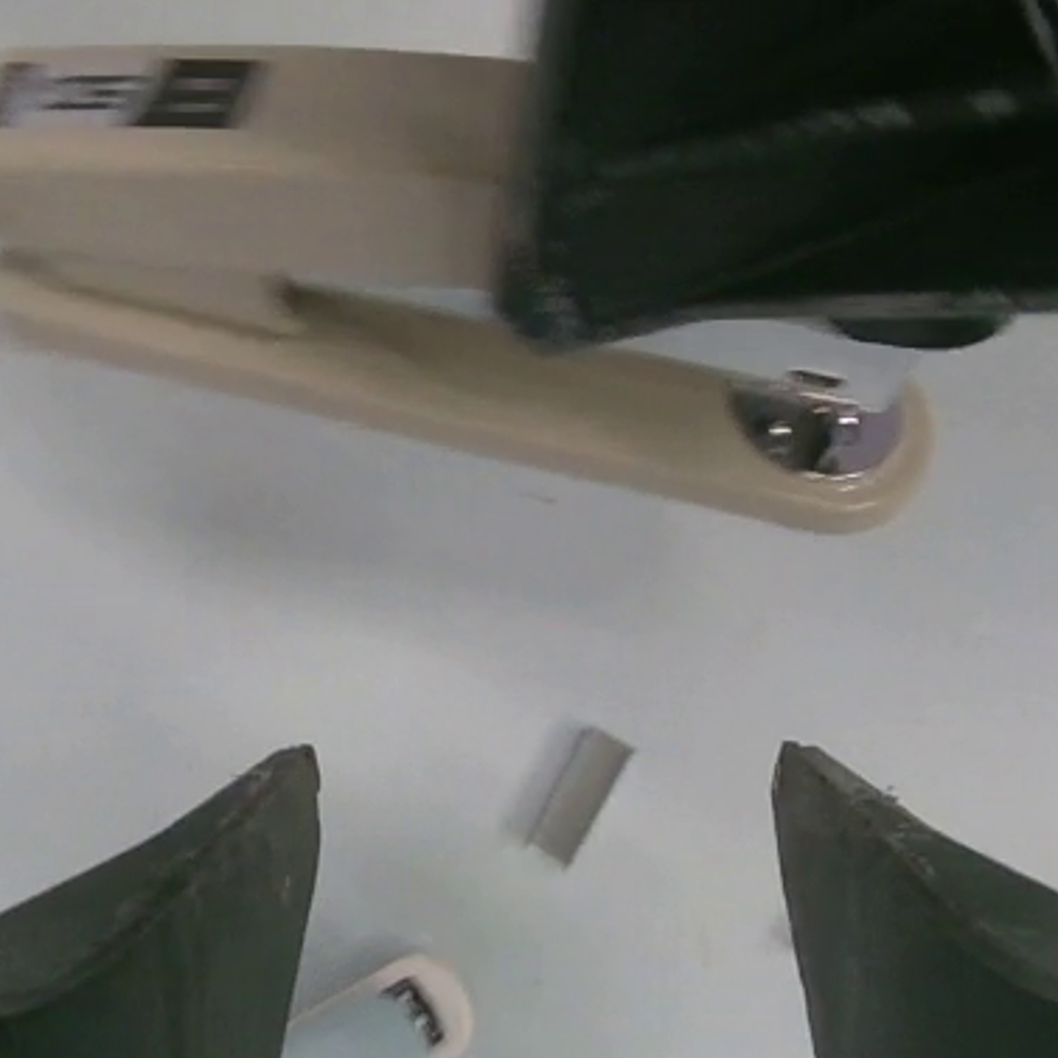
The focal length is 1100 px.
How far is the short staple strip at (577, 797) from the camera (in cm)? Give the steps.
Actual span ≈ 3.4 cm
Edges: (549, 854), (608, 736)
Span in pixels = √((608 − 549)² + (854 − 736)²) = 132 px
Depth = focal length × actual span ÷ span in pixels = 1100 × 3.4 ÷ 132 = 28.3 cm
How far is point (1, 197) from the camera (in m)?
0.15
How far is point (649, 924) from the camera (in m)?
0.28
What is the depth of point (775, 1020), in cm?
27.4
